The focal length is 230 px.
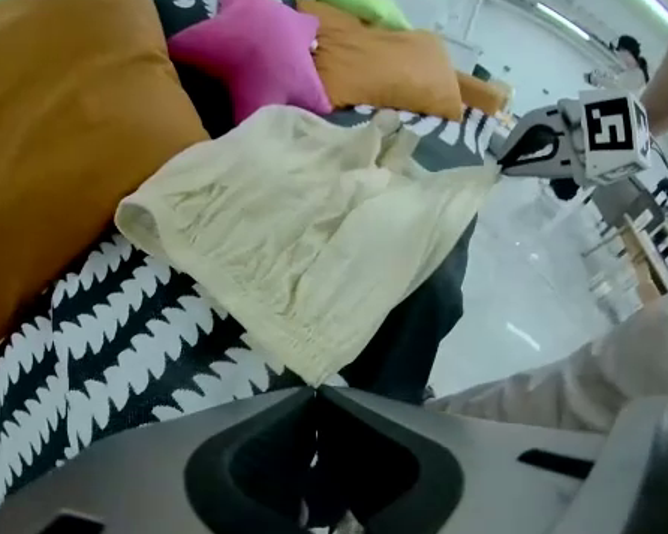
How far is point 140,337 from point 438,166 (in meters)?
0.546

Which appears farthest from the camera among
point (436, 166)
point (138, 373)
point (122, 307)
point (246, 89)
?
point (436, 166)

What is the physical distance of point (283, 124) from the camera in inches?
13.04

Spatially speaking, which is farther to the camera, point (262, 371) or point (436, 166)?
point (436, 166)

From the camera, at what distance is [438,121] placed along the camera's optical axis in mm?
643

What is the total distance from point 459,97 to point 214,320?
3.119 feet

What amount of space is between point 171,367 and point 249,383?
0.202ft

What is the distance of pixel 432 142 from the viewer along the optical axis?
0.515 metres

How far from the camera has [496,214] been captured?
1.248 m

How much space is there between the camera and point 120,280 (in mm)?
167

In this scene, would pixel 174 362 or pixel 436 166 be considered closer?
pixel 174 362

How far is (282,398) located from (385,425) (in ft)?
0.151

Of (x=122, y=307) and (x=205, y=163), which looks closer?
(x=122, y=307)

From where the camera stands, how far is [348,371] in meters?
0.179

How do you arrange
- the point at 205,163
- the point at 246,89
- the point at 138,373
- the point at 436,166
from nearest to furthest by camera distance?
1. the point at 138,373
2. the point at 205,163
3. the point at 246,89
4. the point at 436,166

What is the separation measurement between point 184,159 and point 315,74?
1.270ft

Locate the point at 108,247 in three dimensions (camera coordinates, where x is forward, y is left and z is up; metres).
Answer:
(0.181, 0.249, 0.025)

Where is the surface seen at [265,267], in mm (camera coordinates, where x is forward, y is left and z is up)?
(198, 62, 0)

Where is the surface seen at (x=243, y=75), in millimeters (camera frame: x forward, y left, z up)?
(326, 158, 358)

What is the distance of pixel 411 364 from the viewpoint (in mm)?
198

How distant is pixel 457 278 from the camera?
11.38 inches

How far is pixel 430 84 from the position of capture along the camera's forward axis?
56.2cm

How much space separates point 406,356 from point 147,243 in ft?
0.892
